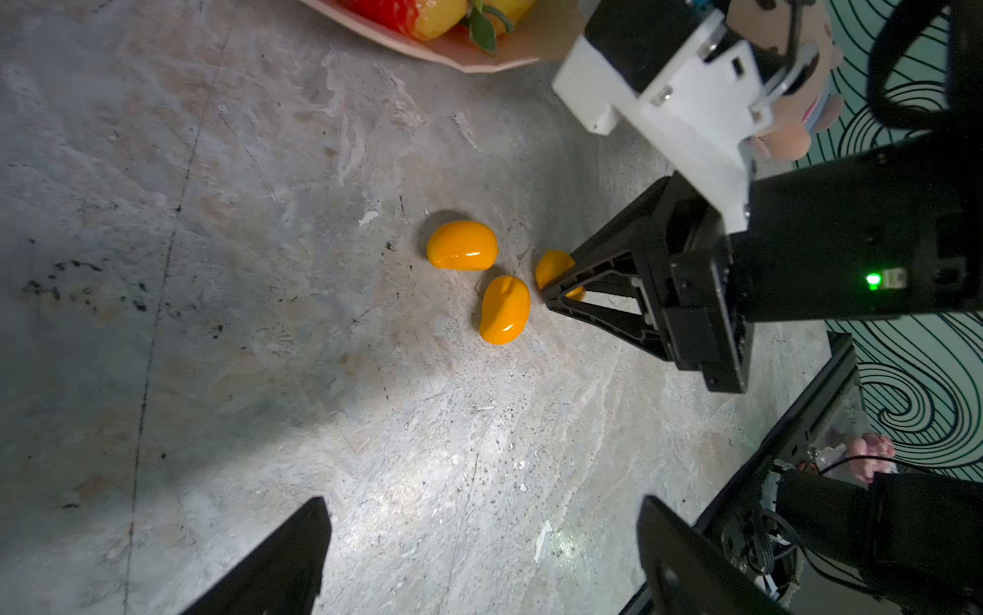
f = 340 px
Q1. To make the plush doll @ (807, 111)'s bounding box enclose the small yellow-orange oval fruit @ (462, 246) as well, do you extend it on the right or left side?
A1. Left.

Q2. Which direction, right or left, would you tug the plush doll to get it nearer the middle of the image?
A2. Left.

Q3. If the gripper always grabs whichever remaining object is closest to the camera, would it grab the small yellow-orange oval fruit @ (462, 246) earlier than the plush doll?
A3. Yes.

Q4. Under the convention that brightness falls off with distance from the lens in a depth image, which object shows up more brightly, the plush doll or the small yellow-orange oval fruit @ (462, 246)?
A4. The small yellow-orange oval fruit.

